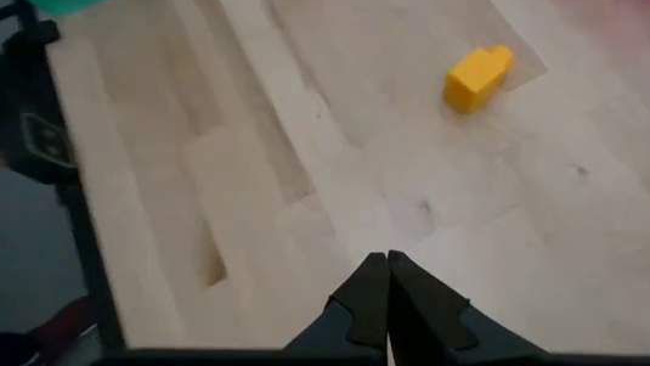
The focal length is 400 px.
the spot at pixel column 106, row 317 depth (from camera):
32.1 centimetres.
farther from lens, the spot at pixel column 63, row 3 or the spot at pixel column 378, row 56:
The spot at pixel column 63, row 3.
direct distance the spot at pixel column 555, row 145–the spot at pixel column 116, row 325:
38.7 centimetres.
